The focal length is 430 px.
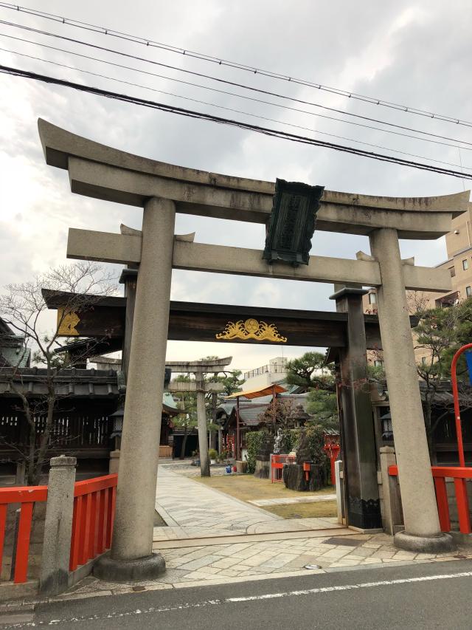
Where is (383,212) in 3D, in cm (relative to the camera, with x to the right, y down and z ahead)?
(278, -193, 820)

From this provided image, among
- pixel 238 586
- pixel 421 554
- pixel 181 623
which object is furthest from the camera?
pixel 421 554

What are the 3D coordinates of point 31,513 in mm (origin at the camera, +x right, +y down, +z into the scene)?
(-2292, 2221, 4867)

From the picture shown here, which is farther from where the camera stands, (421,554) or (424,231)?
(424,231)

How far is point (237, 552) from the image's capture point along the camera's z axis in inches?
271

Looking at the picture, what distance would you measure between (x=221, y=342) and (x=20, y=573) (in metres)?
4.81

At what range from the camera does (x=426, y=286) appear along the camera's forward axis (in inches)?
326

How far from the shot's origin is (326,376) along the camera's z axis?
559 inches

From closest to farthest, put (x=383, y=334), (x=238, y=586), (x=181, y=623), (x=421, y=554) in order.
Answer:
(x=181, y=623), (x=238, y=586), (x=421, y=554), (x=383, y=334)

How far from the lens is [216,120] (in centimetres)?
692

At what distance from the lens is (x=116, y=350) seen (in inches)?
371

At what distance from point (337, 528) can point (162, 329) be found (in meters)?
5.37

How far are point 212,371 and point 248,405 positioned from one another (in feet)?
45.9

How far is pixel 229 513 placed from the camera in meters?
11.0

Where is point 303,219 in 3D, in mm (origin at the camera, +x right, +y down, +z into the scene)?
(1190, -1678, 7668)

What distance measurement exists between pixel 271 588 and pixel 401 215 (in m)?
6.60

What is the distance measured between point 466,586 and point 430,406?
5291 mm

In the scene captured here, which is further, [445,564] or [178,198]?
[178,198]

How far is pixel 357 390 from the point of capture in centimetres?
871

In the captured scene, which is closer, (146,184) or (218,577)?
(218,577)

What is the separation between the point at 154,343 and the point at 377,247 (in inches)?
182

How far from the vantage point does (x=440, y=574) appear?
5359mm

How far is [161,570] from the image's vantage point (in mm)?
5566
